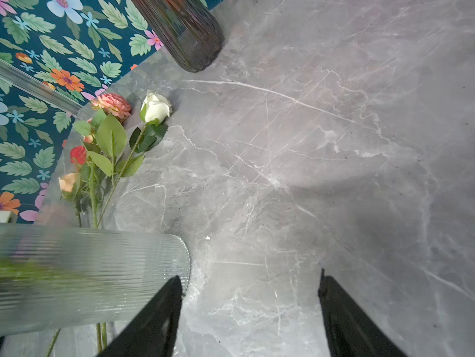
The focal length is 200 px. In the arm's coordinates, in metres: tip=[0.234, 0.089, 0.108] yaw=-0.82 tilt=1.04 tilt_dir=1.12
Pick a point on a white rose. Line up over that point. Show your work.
White rose: pixel (157, 104)
Spot straight below the gripper: (308, 282)
Error right in the image ≈ -0.221 m
Error up in the image ≈ 0.265 m
Image right, in the arm's axes = (cos(yaw), sin(yaw)) = (cos(-0.82), sin(-0.82)) = (0.682, -0.731)
Image up, in the arm's axes = (-sin(yaw), cos(yaw)) = (0.731, 0.682)
Move = error right × image right + error up × image up = -0.221 × (0.682, -0.731) + 0.265 × (0.731, 0.682) = (0.043, 0.342) m
New position = tip + move = (0.234, 0.089) + (0.043, 0.342) = (0.277, 0.431) m
Length of the move = √(0.043² + 0.342²) = 0.345 m
Already lined up (within 0.02 m)? 0.345 ≥ 0.02, so no
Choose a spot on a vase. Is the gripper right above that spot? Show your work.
Vase: pixel (183, 24)
Spot straight below the gripper: (308, 282)
Error right in the image ≈ -0.127 m
Error up in the image ≈ 0.343 m
Image right, in the arm's axes = (cos(yaw), sin(yaw)) = (cos(-0.82), sin(-0.82)) = (0.682, -0.731)
Image up, in the arm's axes = (-sin(yaw), cos(yaw)) = (0.731, 0.682)
Move = error right × image right + error up × image up = -0.127 × (0.682, -0.731) + 0.343 × (0.731, 0.682) = (0.164, 0.327) m
New position = tip + move = (0.234, 0.089) + (0.164, 0.327) = (0.398, 0.416) m
Length of the move = √(0.164² + 0.327²) = 0.366 m
Lined up (within 0.02 m)? 0.366 ≥ 0.02, so no
